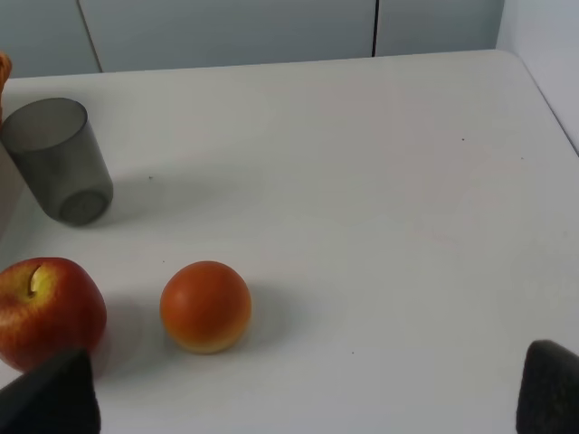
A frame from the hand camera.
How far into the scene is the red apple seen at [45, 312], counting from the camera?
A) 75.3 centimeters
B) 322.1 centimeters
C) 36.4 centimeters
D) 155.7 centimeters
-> C) 36.4 centimeters
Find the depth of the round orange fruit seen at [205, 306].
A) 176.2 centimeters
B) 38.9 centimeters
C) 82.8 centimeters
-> B) 38.9 centimeters
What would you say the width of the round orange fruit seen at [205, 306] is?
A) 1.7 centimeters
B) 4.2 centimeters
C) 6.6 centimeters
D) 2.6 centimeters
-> C) 6.6 centimeters
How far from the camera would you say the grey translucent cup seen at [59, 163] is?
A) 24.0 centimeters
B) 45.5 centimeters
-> B) 45.5 centimeters
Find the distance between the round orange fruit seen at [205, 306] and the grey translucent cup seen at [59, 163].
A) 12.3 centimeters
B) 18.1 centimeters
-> B) 18.1 centimeters
